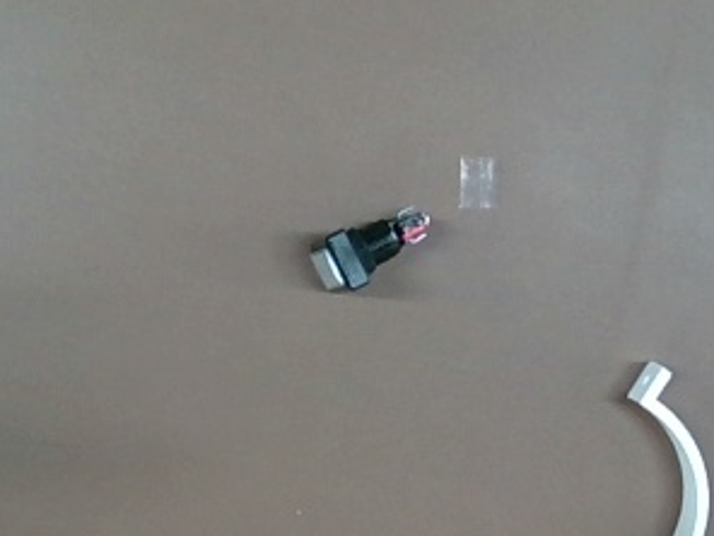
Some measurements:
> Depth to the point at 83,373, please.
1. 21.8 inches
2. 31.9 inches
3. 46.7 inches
1
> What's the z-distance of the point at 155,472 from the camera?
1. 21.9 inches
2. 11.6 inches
1
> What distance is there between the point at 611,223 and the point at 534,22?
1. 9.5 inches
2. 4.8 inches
2
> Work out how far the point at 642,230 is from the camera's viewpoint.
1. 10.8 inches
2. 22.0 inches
2
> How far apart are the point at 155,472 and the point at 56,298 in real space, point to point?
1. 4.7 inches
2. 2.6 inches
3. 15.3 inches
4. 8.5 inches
1
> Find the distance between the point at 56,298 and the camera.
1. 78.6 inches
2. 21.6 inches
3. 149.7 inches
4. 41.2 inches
2
